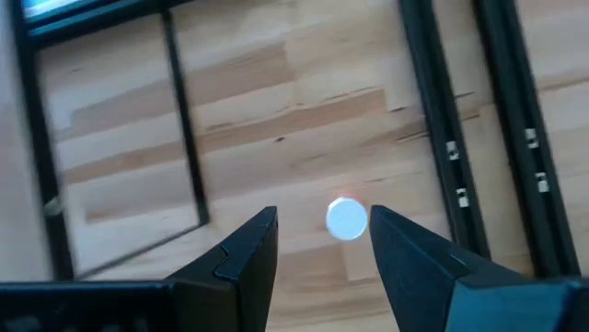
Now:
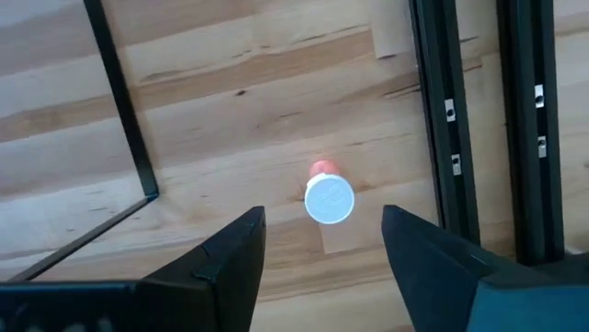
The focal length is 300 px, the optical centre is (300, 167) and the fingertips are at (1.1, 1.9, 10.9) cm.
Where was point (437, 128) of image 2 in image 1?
[442, 166]
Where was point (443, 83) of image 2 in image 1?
[443, 127]
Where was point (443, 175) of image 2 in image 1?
[451, 207]
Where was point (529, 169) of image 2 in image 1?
[533, 203]
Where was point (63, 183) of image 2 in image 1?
[138, 209]
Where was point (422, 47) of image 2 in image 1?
[425, 100]
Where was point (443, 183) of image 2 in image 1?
[452, 214]
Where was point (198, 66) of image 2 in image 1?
[248, 119]
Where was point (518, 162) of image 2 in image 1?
[524, 198]
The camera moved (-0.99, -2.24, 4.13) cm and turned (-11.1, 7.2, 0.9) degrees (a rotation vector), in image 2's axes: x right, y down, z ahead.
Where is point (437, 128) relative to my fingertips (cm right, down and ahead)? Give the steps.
Match in image 1: (442, 166)
Lens distortion: small
With the camera's turn undone = (442, 166) rotated by (11.1, -7.2, -0.9) degrees = (400, 107)
Shift in x = 400 − 437 = -37 px
Pixels from centre = 400 − 300 = 100 px
Depth = (focal length × move right − pixels from centre × move ahead) / shift = (300 × (-0.99) − 100 × 4.13) / (-37) = (-297 − 413) / (-37) = -710 / (-37) = 19.2 cm
Right of the camera = (x − centre x) × depth / focal length = (437 − 300) × 19.2 / 300 = 8.8 cm
Down from the camera = (y − centre y) × depth / focal length = (128 − 167) × 19.2 / 300 = -2.5 cm
From the fingertips = (right, down, depth) − fingertips = (8.8, -2.5, 19.2) − (1.1, 1.9, 10.9) = (7.7, -4.4, 8.3) cm
Between the fingers? no
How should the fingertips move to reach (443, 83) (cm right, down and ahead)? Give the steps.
Match in image 1: (443, 127)
Lens distortion: small
With the camera's turn undone = (443, 127) rotated by (11.1, -7.2, -0.9) degrees = (403, 67)
Shift in x = 403 − 443 = -40 px
Pixels from centre = 403 − 300 = 103 px
Depth = (focal length × move right − pixels from centre × move ahead) / shift = (300 × (-0.99) − 103 × 4.13) / (-40) = (-297 − 425.39) / (-40) = -722.39 / (-40) = 18.1 cm
Right of the camera = (x − centre x) × depth / focal length = (443 − 300) × 18.1 / 300 = 8.6 cm
Down from the camera = (y − centre y) × depth / focal length = (83 − 167) × 18.1 / 300 = -5.1 cm
From the fingertips = (right, down, depth) − fingertips = (8.6, -5.1, 18.1) − (1.1, 1.9, 10.9) = (7.5, -7.0, 7.2) cm
Between the fingers? no
